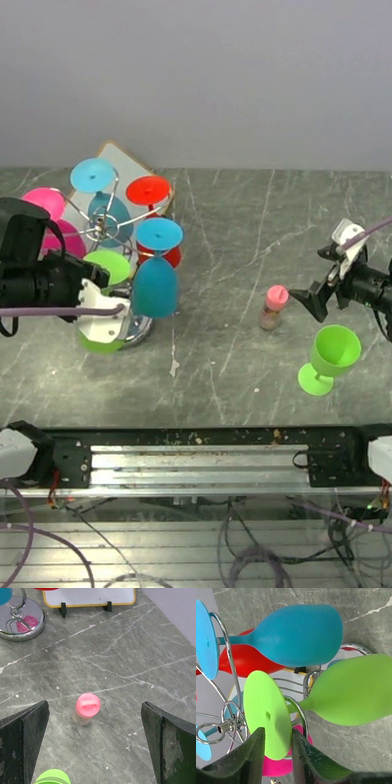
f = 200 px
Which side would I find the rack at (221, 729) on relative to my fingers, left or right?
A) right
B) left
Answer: B
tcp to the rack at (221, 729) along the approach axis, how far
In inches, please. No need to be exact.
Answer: 2 in.
